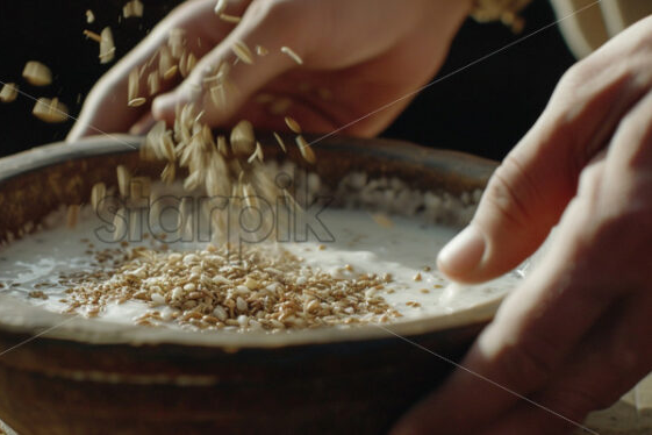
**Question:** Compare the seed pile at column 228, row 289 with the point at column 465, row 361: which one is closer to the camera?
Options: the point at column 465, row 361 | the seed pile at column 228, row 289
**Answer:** the point at column 465, row 361

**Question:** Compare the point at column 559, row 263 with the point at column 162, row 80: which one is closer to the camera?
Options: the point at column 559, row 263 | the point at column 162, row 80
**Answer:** the point at column 559, row 263

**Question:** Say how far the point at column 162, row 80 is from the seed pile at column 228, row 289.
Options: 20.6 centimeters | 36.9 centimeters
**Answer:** 20.6 centimeters

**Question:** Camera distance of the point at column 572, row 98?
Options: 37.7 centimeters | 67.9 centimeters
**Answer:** 37.7 centimeters

